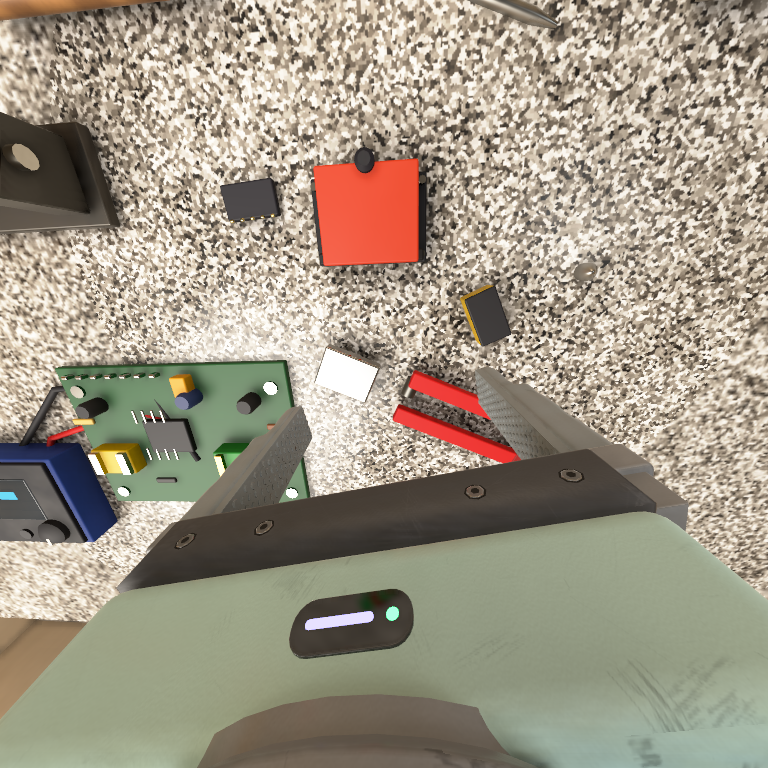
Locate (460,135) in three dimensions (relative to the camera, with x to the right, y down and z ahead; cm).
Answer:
(6.5, -21.1, 24.4)

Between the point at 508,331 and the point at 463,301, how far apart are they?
0.052 m

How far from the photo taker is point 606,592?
0.040 metres

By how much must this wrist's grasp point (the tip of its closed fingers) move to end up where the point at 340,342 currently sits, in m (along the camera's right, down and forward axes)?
(-0.052, -0.059, 0.131)

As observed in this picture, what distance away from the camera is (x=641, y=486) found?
0.227 ft

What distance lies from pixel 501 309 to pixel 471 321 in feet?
0.093

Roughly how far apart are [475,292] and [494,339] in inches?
1.91

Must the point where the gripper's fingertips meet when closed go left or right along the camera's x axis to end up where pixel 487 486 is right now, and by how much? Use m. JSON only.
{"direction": "right", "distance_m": 0.020}

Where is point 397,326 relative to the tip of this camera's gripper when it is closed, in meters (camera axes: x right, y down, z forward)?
(0.011, -0.075, 0.121)

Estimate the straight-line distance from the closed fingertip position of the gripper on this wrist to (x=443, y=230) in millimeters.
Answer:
187

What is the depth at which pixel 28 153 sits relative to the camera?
0.220 m

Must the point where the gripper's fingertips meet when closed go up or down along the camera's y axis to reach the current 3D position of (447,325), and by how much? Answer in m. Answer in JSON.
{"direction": "up", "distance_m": 0.075}

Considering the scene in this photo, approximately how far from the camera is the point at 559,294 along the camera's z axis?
284mm

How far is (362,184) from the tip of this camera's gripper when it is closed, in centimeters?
18.4

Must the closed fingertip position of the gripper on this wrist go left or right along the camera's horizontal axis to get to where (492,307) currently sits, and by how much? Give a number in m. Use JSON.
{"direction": "right", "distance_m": 0.097}

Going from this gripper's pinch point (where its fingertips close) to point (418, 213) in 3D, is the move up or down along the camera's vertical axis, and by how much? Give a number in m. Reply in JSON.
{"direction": "up", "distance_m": 0.156}

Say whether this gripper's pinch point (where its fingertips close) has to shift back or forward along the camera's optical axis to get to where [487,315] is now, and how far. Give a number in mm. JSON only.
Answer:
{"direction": "forward", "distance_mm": 86}

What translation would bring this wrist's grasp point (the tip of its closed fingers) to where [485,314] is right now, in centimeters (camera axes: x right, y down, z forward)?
(9.2, -7.9, 8.5)

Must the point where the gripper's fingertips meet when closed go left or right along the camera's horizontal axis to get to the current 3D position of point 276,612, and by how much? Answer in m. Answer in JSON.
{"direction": "left", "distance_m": 0.022}

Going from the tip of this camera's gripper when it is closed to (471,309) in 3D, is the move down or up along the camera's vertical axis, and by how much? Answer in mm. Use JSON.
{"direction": "up", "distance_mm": 83}
